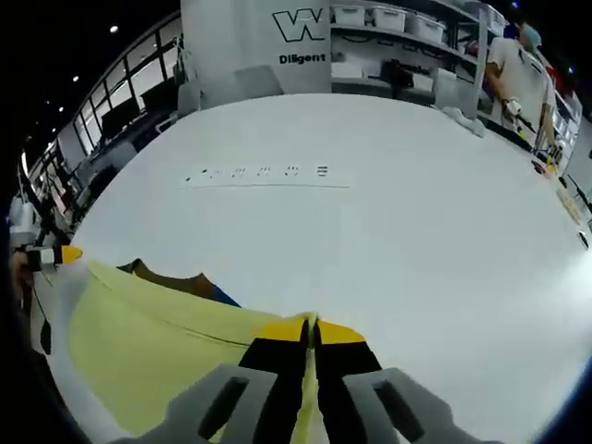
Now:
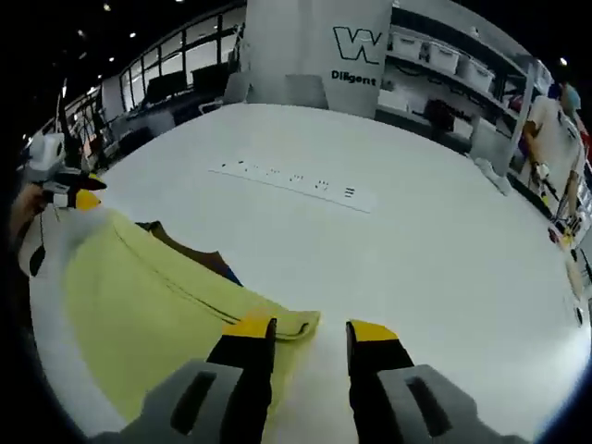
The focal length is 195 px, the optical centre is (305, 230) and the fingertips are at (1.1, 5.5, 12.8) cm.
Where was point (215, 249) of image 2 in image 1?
[199, 271]
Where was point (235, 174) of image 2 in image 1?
[203, 185]
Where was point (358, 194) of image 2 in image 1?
[332, 170]
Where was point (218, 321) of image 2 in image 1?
[221, 348]
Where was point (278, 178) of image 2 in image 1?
[245, 177]
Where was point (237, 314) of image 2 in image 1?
[237, 337]
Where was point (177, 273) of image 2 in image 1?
[169, 309]
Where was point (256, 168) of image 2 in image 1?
[221, 173]
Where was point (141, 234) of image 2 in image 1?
[125, 279]
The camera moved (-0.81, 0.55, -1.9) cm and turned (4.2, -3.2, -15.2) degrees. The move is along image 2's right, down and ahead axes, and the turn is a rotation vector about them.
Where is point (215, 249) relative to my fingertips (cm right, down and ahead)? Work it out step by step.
In image 1: (199, 271)
Lens distortion: too large to triangulate
Estimated depth: about 19.6 cm
Right of the camera: about -9.8 cm
Down from the camera: about 2.0 cm
Offset = (right, down, depth) - fingertips = (-9.8, 2.0, 19.6) - (1.1, 5.5, 12.8) = (-10.9, -3.5, 6.8) cm
Would the fingertips close on that exact spot? no
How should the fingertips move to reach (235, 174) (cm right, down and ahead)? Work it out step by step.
In image 1: (203, 185)
Lens distortion: too large to triangulate
Estimated depth: about 30.2 cm
Right of the camera: about -11.8 cm
Down from the camera: about -9.5 cm
Offset = (right, down, depth) - fingertips = (-11.8, -9.5, 30.2) - (1.1, 5.5, 12.8) = (-12.9, -15.0, 17.4) cm
Would the fingertips close on that exact spot? no
